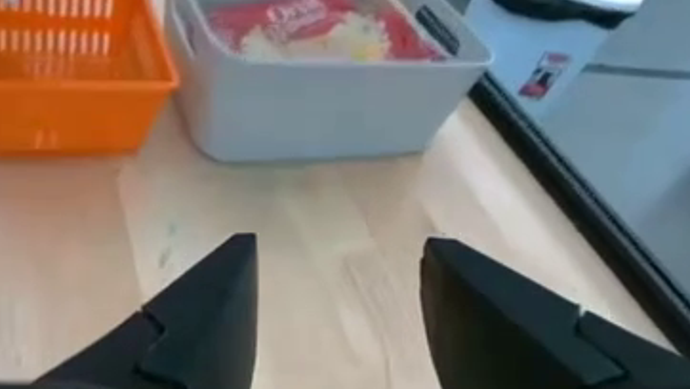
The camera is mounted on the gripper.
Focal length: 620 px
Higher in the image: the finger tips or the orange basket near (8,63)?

In the image, the orange basket near (8,63) appears higher than the finger tips.

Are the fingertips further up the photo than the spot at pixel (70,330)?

Yes.

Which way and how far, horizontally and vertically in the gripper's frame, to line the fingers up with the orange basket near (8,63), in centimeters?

You'd move 17.7 centimeters left and 2.6 centimeters down.

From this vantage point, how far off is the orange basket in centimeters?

37.7 centimeters.

